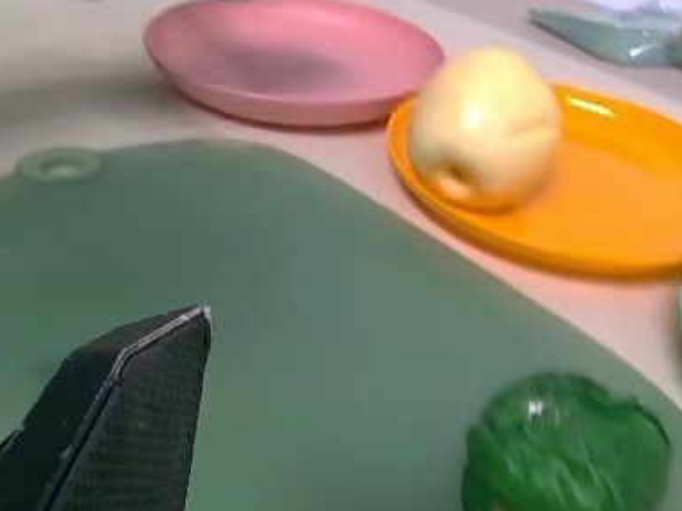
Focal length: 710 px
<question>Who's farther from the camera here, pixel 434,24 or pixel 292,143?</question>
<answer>Pixel 434,24</answer>
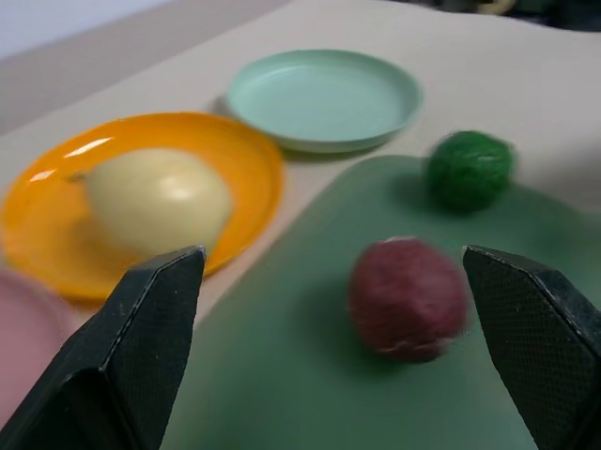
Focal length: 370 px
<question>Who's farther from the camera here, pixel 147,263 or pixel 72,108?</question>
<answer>Pixel 72,108</answer>
